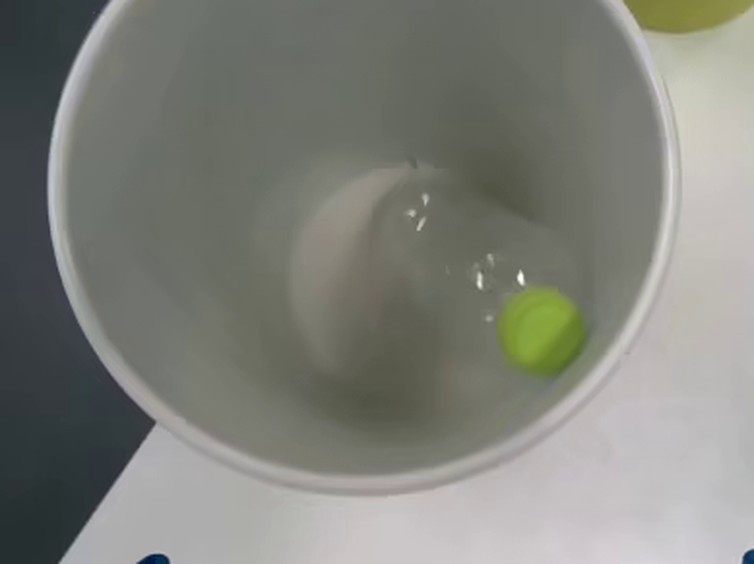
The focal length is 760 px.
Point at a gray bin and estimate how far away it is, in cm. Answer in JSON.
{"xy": [214, 28], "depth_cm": 27.5}
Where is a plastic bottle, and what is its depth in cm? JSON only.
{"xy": [468, 268], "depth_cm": 42.8}
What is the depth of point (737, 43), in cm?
48.9
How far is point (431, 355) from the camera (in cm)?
43.3
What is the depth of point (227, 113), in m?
0.316
